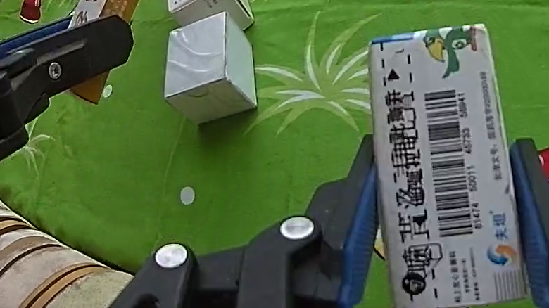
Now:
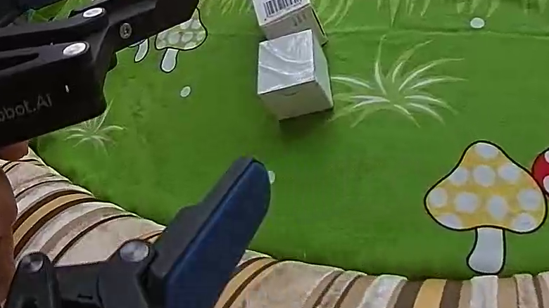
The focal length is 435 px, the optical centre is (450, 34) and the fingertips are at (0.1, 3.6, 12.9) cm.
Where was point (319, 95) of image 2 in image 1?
[235, 94]
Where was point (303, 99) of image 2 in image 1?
[217, 100]
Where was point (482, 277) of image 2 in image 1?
out of view
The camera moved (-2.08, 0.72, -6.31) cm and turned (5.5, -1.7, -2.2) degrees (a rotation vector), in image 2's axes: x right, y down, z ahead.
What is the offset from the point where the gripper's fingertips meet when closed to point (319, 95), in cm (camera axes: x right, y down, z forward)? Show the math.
In image 1: (235, 94)
Lens distortion: too large to triangulate
Depth ≈ 25.7 cm
Right of the camera ≈ -8.0 cm
Down from the camera ≈ 3.7 cm
Offset = (right, down, depth) - fingertips = (-8.0, 3.7, 25.7) - (0.1, 3.6, 12.9) = (-8.1, 0.1, 12.8) cm
Between the fingers? no
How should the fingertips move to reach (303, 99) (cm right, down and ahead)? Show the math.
In image 1: (217, 100)
Lens distortion: too large to triangulate
Depth ≈ 25.5 cm
Right of the camera ≈ -9.0 cm
Down from the camera ≈ 4.0 cm
Offset = (right, down, depth) - fingertips = (-9.0, 4.0, 25.5) - (0.1, 3.6, 12.9) = (-9.1, 0.4, 12.6) cm
Between the fingers? no
